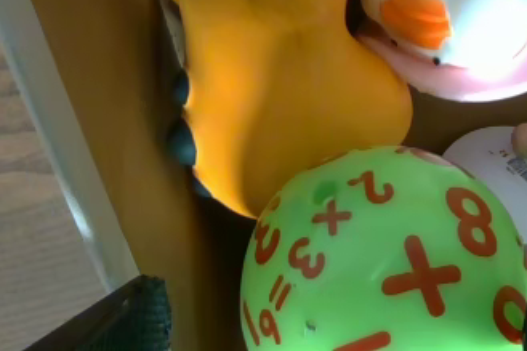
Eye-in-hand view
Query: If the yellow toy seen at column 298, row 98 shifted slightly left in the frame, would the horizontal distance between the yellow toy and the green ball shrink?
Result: no
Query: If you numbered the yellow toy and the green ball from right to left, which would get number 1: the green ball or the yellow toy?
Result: the green ball
